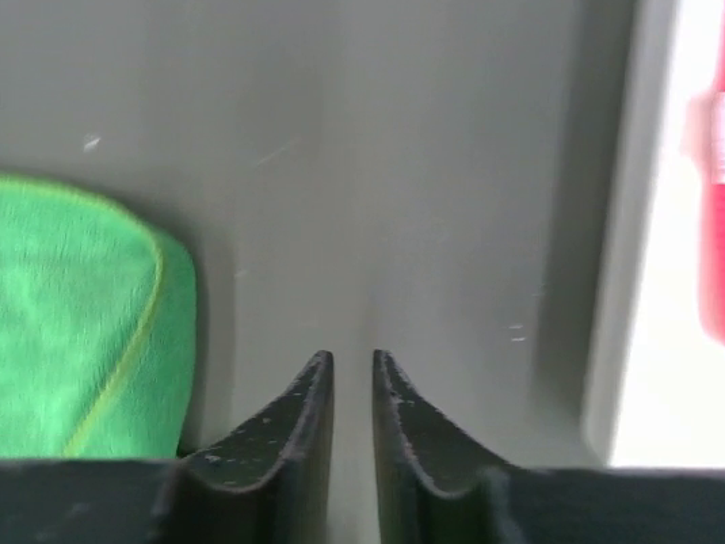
Give me the range from the camera to the surface at (706, 422).
(A) 339 millimeters (B) 90 millimeters (C) 657 millimeters (D) 174 millimeters
D

Between the surface at (477, 312) and the surface at (178, 308), how far is it?
(A) 65 millimeters (B) 114 millimeters (C) 36 millimeters
B

How far is the surface at (178, 308) from where the picture was taken?
(A) 202 millimeters (B) 93 millimeters
A

Checking: how far is the surface at (465, 71) from my camera right now?
(A) 424 millimeters (B) 90 millimeters (C) 923 millimeters (D) 195 millimeters
D

Could you estimate how far the surface at (409, 440) is from the camera?
(A) 83 millimeters (B) 179 millimeters (C) 39 millimeters (D) 18 millimeters
A

90 millimeters: is the surface at (477, 312) farther than that from the camera?
(A) Yes (B) No
A

Is the surface at (241, 531) nearer the camera than the surface at (348, 445), or is it the reverse?
(A) the surface at (241, 531) (B) the surface at (348, 445)
A

